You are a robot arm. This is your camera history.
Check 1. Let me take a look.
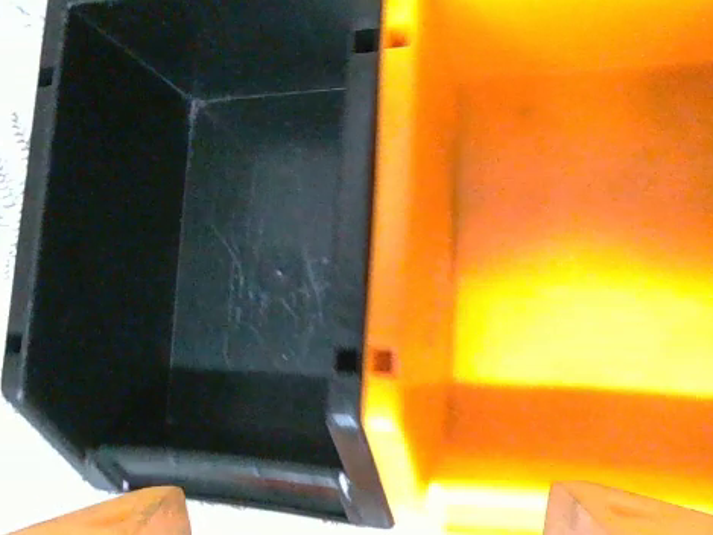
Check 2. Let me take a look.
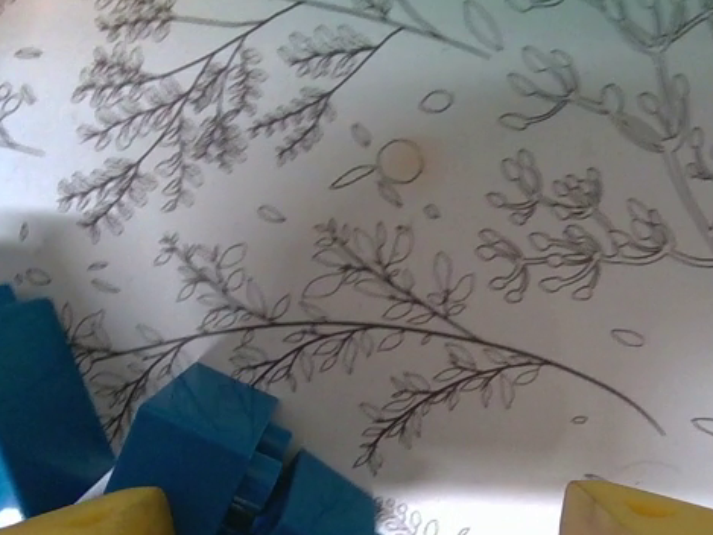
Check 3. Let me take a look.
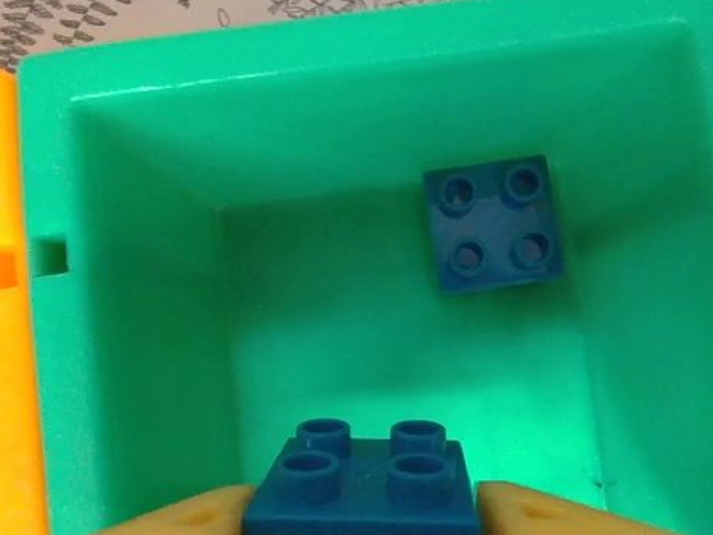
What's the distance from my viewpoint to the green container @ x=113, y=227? 106 millimetres
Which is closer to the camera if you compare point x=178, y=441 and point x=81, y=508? point x=81, y=508
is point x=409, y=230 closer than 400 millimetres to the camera yes
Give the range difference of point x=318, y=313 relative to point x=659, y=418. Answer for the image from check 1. 42 millimetres
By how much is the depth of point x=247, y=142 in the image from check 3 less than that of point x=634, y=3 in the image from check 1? 56 millimetres
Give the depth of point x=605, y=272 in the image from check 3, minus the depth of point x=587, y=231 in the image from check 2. 21 millimetres
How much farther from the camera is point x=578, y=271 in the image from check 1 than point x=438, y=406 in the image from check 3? 50 millimetres
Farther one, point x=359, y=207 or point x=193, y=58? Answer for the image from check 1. point x=193, y=58
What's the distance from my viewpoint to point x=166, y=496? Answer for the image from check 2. 91 millimetres
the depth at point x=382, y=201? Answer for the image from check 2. 120 millimetres
